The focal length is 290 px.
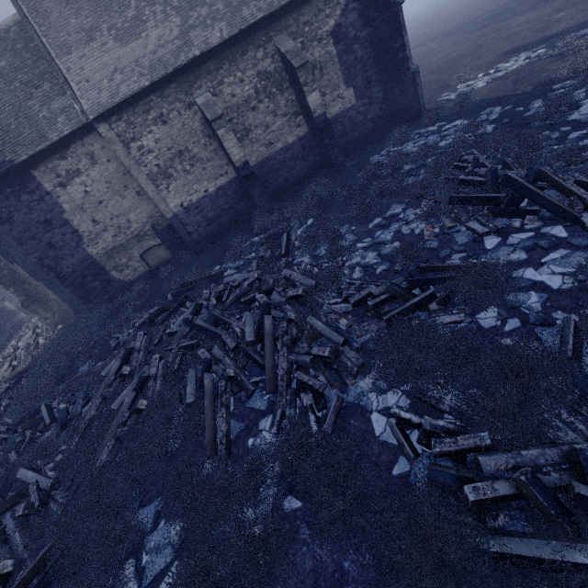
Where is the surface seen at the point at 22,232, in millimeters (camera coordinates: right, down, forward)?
(-12264, -2760, 13281)

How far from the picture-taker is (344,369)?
5535 millimetres

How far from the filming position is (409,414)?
4.37 meters

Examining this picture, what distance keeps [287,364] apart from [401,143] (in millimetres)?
12253

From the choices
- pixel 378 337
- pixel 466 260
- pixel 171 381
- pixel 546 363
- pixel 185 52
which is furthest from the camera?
pixel 185 52

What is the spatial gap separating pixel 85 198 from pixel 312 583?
52.7ft

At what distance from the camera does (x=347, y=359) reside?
5.67m

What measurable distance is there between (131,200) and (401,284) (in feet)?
44.2

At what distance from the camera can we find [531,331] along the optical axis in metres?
4.62

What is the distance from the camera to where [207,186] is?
47.2 feet

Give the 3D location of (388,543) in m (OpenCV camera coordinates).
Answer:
(1.06, 2.80, 3.30)

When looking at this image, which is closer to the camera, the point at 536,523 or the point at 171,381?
the point at 536,523

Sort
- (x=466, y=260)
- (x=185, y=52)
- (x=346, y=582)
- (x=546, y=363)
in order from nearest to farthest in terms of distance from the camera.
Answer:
(x=346, y=582)
(x=546, y=363)
(x=466, y=260)
(x=185, y=52)

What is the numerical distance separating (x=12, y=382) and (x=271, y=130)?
53.3 ft

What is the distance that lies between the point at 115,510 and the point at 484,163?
37.6 ft

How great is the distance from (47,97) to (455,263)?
16.7 metres

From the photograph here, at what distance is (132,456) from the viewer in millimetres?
6148

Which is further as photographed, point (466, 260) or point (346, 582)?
point (466, 260)

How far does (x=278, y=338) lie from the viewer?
661cm

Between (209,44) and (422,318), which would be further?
(209,44)

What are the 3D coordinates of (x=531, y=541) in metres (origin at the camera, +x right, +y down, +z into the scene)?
(2.28, 2.38, 2.82)

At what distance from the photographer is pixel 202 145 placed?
13617mm

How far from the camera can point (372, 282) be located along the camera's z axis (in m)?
7.08
